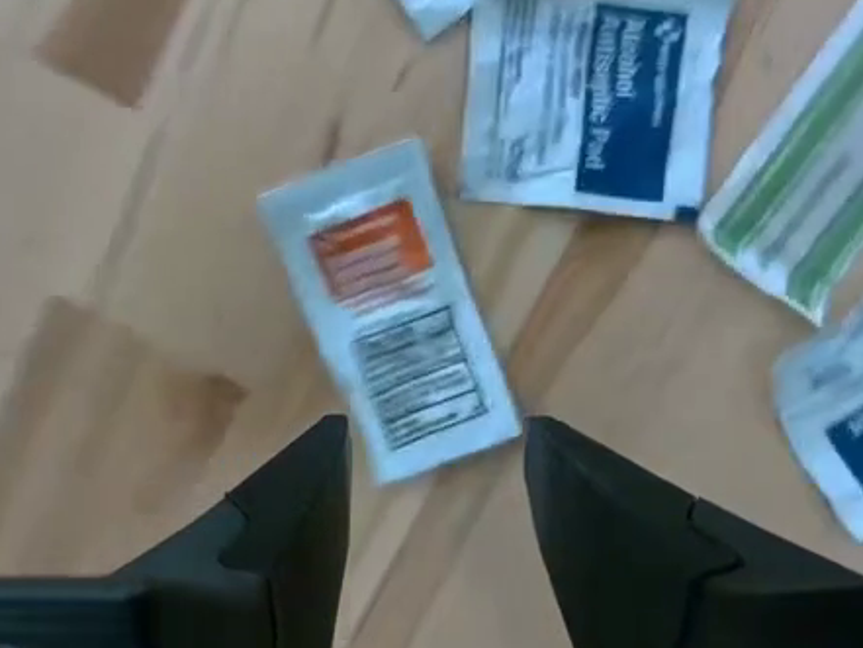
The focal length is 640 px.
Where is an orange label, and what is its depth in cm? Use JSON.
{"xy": [372, 251], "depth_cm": 13.4}
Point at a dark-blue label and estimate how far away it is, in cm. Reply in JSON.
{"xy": [599, 96], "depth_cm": 13.0}
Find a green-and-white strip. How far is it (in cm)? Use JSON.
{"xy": [842, 149], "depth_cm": 13.6}
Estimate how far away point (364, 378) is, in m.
0.14
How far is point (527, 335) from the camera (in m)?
0.14
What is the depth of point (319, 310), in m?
0.14
